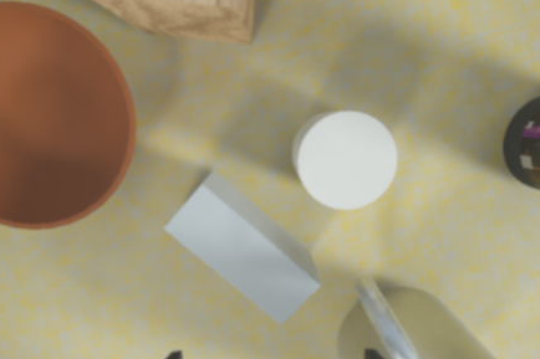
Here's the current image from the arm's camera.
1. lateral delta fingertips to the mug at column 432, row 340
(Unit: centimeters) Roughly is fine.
Right: 8 centimeters.
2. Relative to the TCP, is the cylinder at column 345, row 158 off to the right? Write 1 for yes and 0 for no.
1
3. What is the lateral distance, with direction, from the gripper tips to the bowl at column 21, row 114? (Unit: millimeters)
Left: 139 millimeters.
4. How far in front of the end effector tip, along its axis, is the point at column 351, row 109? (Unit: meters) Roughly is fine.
0.08 meters.
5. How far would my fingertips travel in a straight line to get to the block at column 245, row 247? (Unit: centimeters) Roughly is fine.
5 centimeters.
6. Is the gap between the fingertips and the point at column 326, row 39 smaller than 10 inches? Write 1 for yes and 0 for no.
1
